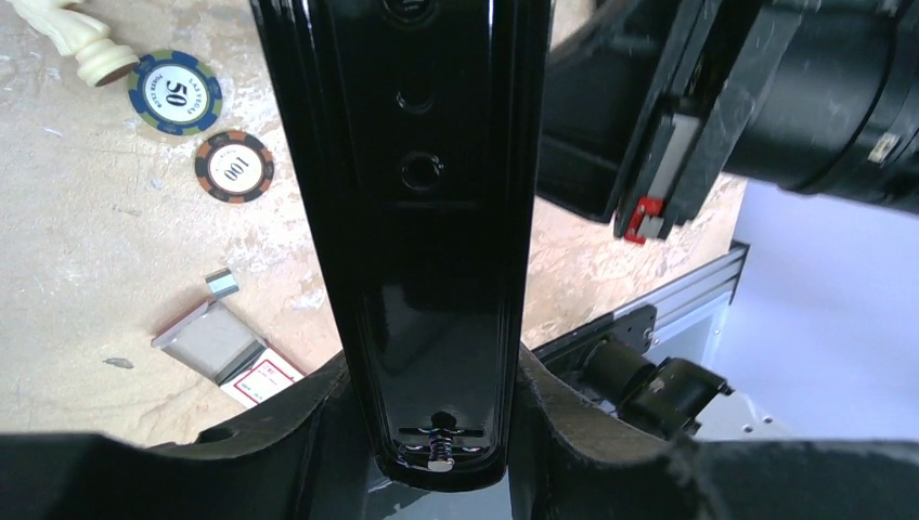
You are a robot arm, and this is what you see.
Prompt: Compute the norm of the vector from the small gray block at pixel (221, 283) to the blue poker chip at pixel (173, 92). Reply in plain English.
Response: My estimate is 108 mm.

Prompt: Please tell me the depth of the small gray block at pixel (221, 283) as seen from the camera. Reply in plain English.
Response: Close to 277 mm.

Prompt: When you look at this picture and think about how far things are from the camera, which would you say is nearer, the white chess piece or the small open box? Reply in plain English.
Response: That's the white chess piece.

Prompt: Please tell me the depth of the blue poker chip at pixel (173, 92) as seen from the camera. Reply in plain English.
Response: Approximately 226 mm.

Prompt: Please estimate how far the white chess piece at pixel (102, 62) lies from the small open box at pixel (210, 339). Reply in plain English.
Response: The distance is about 162 mm.

